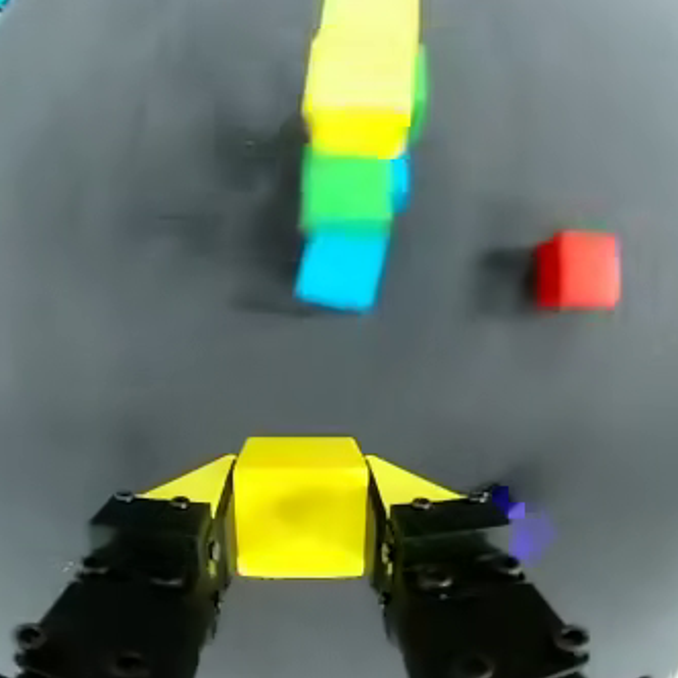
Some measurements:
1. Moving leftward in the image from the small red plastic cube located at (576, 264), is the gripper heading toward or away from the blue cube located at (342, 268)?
toward
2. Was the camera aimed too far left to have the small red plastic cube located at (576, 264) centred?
yes
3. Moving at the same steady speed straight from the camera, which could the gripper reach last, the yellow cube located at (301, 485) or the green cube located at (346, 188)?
the green cube
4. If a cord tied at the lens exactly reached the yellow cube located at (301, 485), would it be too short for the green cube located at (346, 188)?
yes
